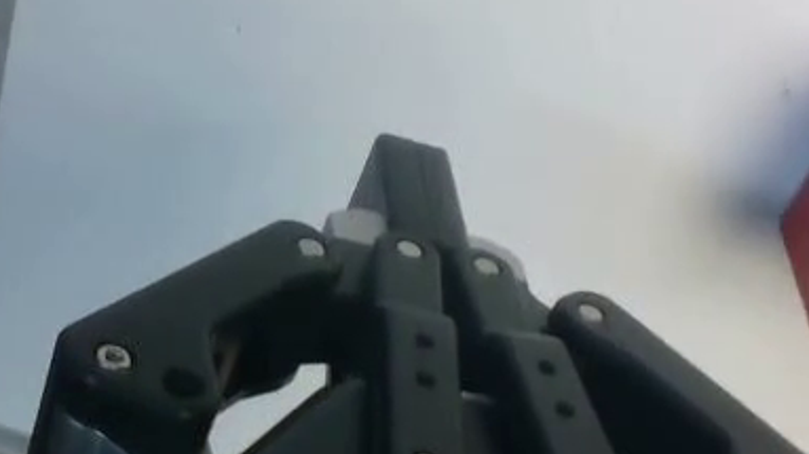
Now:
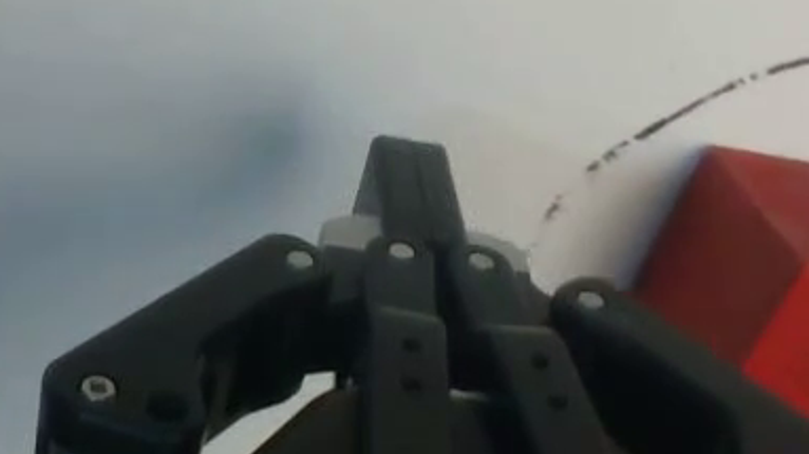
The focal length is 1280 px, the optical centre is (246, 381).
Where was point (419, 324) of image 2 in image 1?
moved
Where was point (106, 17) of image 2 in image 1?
out of view
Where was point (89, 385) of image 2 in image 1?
moved
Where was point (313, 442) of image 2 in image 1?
moved
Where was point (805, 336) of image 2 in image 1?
out of view
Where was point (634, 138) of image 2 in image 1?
out of view
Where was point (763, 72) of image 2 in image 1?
out of view
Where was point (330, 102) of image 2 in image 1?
out of view
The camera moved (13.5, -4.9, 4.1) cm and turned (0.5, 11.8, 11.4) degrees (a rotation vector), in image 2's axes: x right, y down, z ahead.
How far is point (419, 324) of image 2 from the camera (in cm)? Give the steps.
Match in image 1: it moved, so can't triangulate
Depth by eye ≈ 17.1 cm
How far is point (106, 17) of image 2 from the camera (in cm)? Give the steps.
Match in image 1: out of view, so can't triangulate
Depth by eye ≈ 27.0 cm
